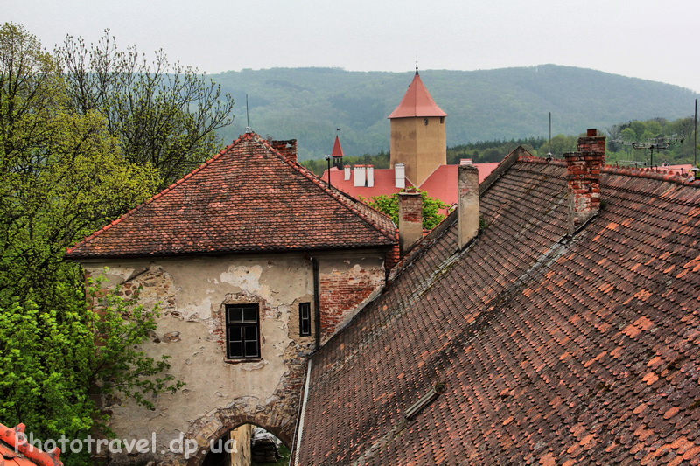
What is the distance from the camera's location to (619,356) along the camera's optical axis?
6.71 meters

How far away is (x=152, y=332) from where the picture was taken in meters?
15.9

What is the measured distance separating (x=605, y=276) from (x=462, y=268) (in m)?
5.07

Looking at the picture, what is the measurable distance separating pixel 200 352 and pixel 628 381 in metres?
11.4

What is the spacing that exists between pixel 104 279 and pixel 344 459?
8011mm

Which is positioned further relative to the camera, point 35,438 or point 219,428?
point 219,428

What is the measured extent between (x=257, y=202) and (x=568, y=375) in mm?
10231

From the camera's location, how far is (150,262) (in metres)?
15.8

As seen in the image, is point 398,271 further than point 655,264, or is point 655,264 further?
point 398,271

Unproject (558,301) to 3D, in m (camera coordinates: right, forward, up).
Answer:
(2.59, 8.87, -0.85)

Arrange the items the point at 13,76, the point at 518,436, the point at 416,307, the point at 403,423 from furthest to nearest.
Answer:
the point at 13,76
the point at 416,307
the point at 403,423
the point at 518,436

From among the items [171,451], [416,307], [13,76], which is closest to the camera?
[416,307]

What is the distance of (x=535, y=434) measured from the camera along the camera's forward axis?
21.6 ft

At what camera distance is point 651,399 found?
5.79m

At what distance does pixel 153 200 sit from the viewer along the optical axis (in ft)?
53.6

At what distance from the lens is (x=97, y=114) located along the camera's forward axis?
76.4ft

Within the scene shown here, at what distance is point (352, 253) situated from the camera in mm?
15938

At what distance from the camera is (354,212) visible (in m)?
16.0

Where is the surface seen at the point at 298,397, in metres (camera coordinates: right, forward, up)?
(-1.14, 15.92, -3.67)

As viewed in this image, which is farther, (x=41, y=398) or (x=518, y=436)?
(x=41, y=398)

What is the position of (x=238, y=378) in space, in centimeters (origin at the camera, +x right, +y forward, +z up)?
(-249, 1598, -325)

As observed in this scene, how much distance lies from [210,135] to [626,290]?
78.4ft

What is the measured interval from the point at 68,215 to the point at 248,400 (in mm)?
9132
